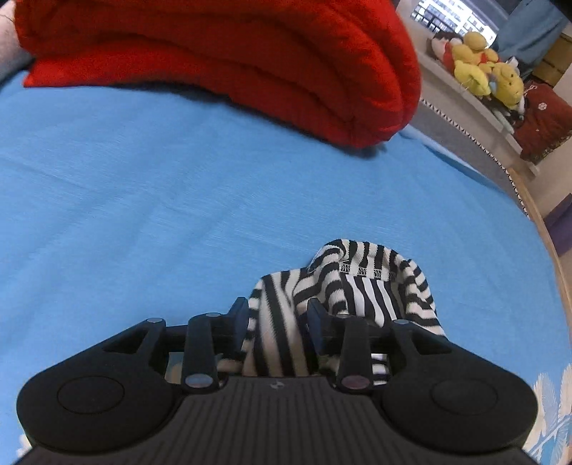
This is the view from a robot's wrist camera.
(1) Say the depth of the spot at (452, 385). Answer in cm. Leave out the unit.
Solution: 5
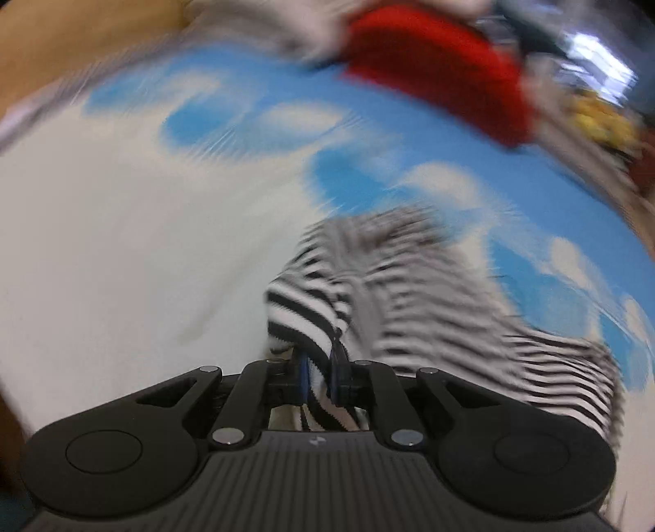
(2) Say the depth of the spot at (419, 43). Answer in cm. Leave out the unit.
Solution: 57
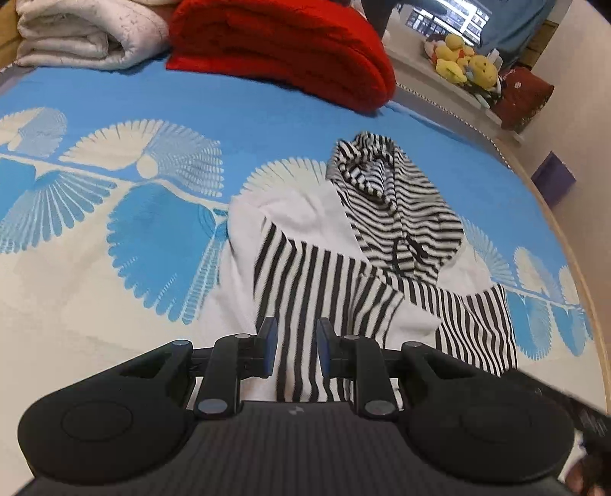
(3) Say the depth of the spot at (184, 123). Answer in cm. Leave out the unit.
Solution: 42
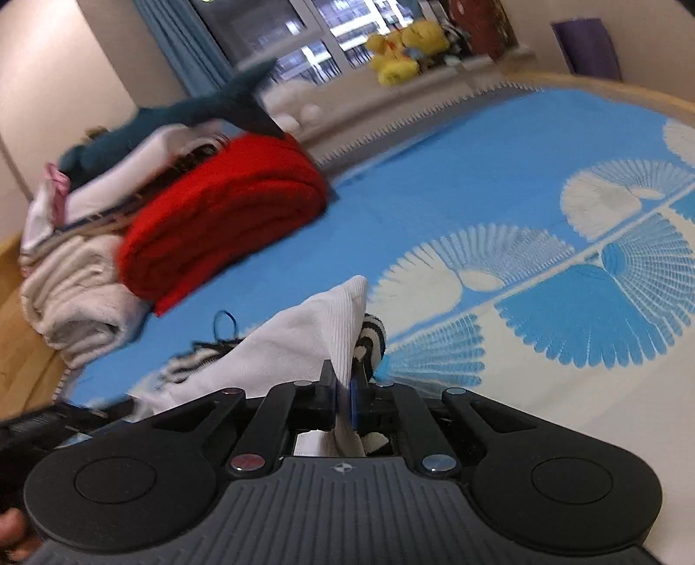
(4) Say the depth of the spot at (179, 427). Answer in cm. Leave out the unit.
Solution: 7
